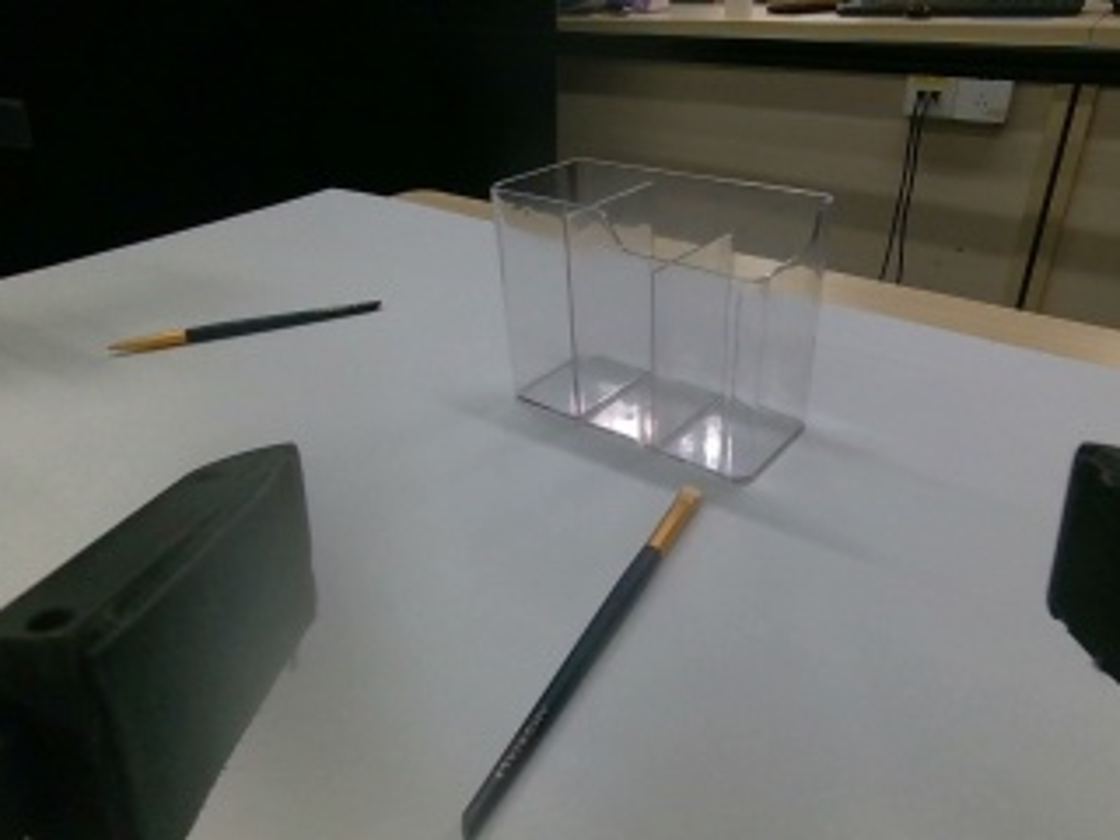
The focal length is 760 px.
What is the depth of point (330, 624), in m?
0.243
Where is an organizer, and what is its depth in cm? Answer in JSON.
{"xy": [663, 264], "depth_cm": 27.4}
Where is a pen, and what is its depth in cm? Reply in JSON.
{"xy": [162, 341], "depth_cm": 42.2}
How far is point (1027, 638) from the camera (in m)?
0.227
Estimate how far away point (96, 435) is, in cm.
34.7
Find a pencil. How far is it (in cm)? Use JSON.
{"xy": [628, 589], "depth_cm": 24.5}
